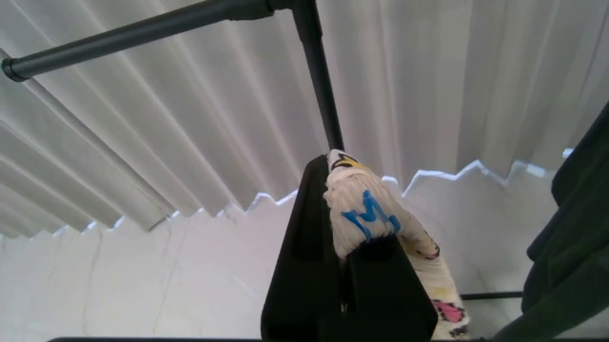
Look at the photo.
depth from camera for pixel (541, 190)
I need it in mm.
1227
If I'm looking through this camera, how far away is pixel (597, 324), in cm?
91.9
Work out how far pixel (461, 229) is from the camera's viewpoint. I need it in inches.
47.6
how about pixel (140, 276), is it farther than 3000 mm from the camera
no
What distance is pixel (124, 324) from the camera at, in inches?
52.5
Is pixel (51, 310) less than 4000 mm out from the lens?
yes
